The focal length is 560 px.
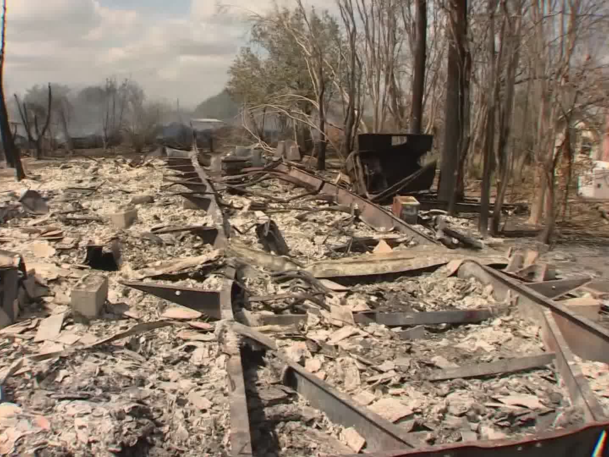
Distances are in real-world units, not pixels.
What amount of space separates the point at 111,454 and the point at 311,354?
1.86m

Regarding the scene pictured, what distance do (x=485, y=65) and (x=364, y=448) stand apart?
8.12m

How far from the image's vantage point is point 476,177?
17.1 m

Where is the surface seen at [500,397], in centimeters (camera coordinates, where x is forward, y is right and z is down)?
(378, 131, 114)

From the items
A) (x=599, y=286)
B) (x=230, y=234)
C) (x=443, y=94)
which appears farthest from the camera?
(x=443, y=94)

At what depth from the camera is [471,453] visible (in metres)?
2.53

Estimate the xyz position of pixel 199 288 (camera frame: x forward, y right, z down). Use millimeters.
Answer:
(5399, -1017, 585)

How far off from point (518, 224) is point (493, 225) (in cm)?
154

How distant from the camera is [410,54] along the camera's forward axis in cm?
2118

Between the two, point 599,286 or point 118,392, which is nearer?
point 118,392

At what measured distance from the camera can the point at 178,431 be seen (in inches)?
122

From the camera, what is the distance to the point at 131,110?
38508 mm

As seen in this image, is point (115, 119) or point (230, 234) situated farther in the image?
point (115, 119)

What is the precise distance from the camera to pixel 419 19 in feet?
48.2

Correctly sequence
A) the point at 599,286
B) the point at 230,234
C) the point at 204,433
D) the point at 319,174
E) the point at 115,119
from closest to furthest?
the point at 204,433 < the point at 599,286 < the point at 230,234 < the point at 319,174 < the point at 115,119

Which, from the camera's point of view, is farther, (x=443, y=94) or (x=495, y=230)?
(x=443, y=94)

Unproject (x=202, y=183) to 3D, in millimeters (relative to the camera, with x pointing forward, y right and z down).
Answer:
(12745, -2333, -1023)

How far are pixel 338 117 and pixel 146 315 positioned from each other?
66.7 ft

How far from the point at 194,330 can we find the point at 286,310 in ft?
3.41

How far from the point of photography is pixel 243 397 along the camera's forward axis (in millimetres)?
3250

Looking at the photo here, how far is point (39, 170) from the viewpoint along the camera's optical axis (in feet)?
58.0

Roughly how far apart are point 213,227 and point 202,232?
6.8 inches

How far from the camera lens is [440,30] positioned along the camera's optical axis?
21.0m
